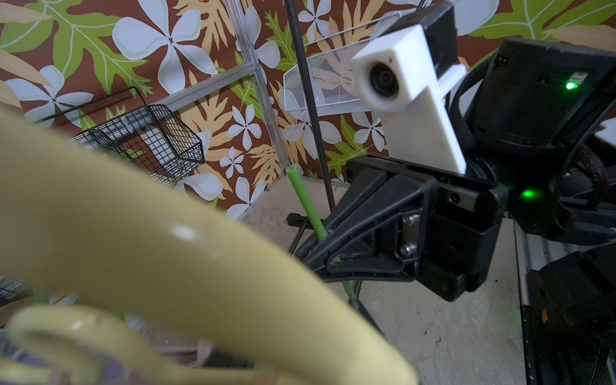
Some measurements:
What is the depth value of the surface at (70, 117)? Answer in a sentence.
The scene depth at the surface at (70, 117) is 40.1 centimeters.
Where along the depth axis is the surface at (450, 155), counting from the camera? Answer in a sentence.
The distance between the lens and the surface at (450, 155) is 12.6 centimeters.
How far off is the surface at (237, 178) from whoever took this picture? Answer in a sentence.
Judging by eye, the surface at (237, 178) is 74.9 centimeters from the camera.
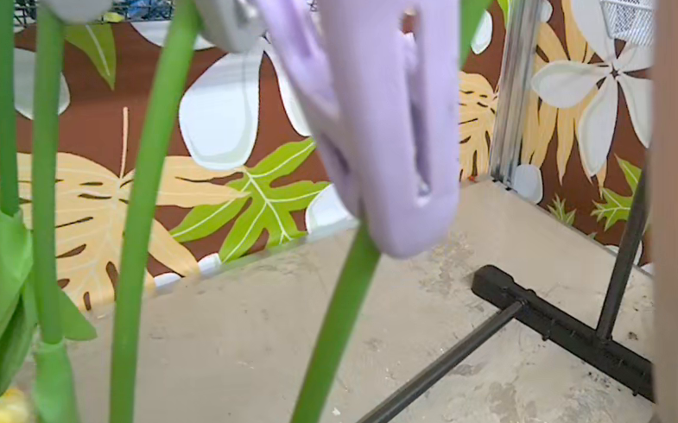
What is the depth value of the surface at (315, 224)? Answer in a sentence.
The scene depth at the surface at (315, 224) is 76.6 centimeters.
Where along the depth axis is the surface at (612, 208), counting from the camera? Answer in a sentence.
The distance between the lens and the surface at (612, 208) is 76.2 centimeters.
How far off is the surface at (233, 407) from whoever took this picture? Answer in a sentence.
Judging by eye, the surface at (233, 407) is 51.3 centimeters from the camera.
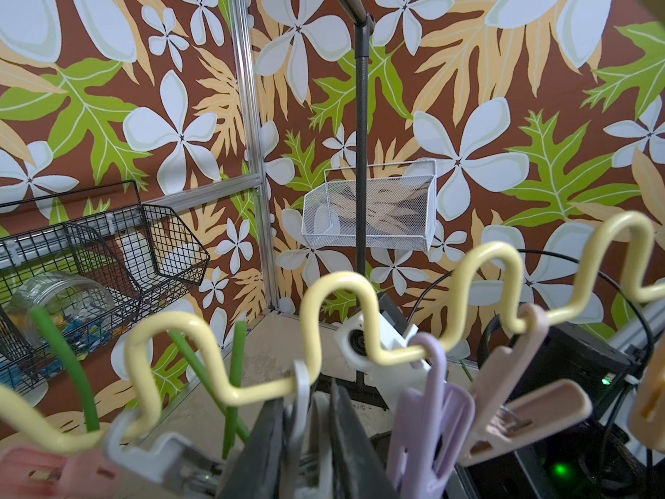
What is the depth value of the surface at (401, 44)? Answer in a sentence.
The scene depth at the surface at (401, 44) is 54.7 centimeters.
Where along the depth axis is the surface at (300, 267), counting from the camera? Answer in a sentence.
The distance between the lens and the surface at (300, 267) is 85.1 centimeters.
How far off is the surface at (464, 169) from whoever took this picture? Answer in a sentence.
Judging by eye, the surface at (464, 169) is 58.4 centimeters from the camera.
